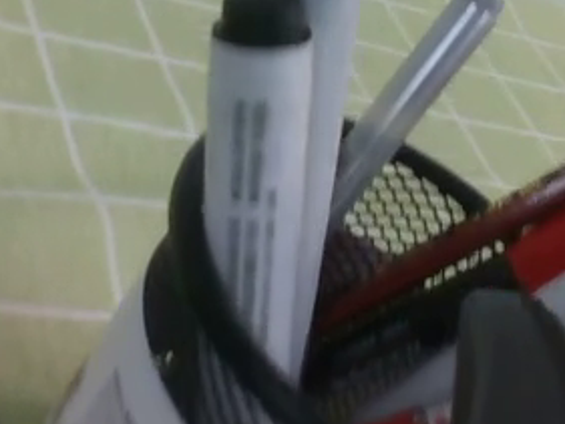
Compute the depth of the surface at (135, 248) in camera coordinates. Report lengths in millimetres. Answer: 347
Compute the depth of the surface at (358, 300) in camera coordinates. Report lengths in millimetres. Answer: 252
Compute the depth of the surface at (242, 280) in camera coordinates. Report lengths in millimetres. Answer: 200
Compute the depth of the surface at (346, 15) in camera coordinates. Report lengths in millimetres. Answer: 201
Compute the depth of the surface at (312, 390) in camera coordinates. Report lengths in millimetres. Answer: 252
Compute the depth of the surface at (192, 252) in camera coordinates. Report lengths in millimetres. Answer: 200
